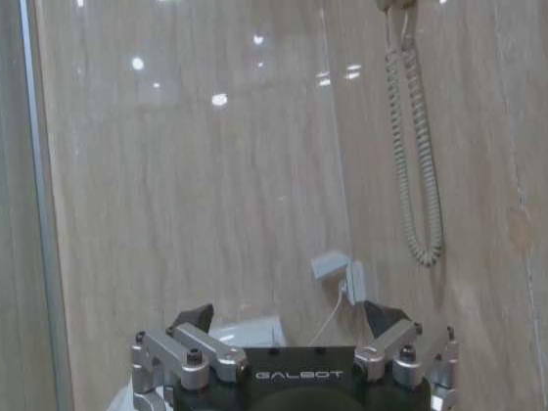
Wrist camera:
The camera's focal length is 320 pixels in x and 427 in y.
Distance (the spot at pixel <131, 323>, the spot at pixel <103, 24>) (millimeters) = 637
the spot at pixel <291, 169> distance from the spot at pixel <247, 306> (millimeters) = 304
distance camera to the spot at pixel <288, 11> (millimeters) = 883
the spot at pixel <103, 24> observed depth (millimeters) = 898
